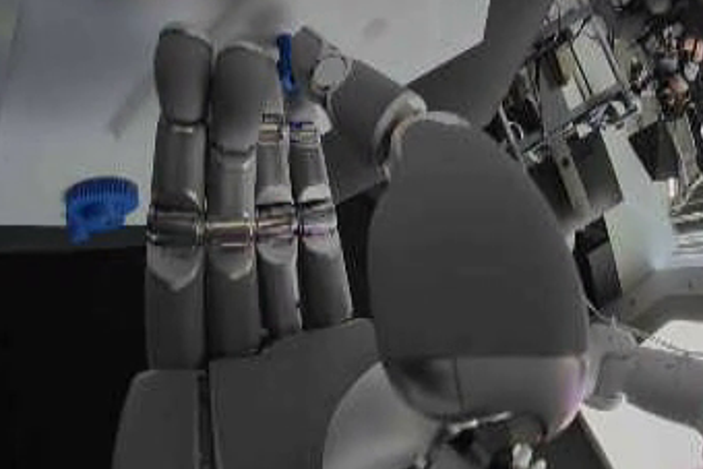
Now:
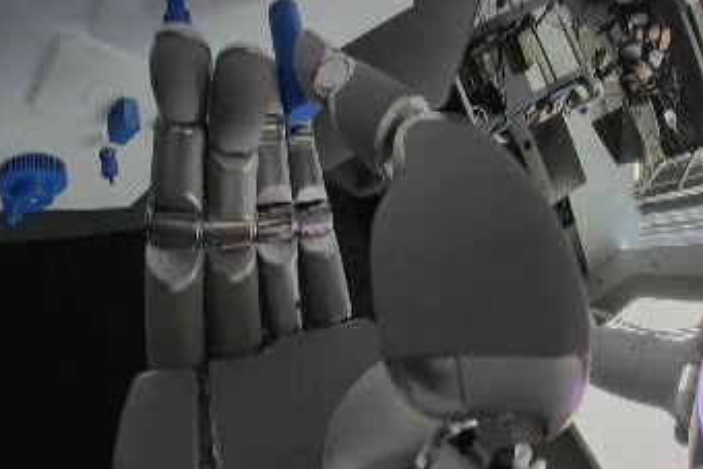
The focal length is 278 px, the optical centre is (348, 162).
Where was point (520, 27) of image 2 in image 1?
[557, 42]
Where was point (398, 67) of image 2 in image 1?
[456, 95]
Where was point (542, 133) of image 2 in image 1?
[580, 150]
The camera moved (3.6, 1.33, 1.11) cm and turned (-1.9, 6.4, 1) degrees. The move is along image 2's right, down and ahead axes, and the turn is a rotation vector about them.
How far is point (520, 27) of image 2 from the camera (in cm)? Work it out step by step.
In image 1: (557, 42)
Lens distortion: too large to triangulate
Depth ≈ 113.3 cm
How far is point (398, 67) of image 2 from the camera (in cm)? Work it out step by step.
In image 1: (456, 95)
Lens distortion: too large to triangulate
Depth ≈ 32.8 cm
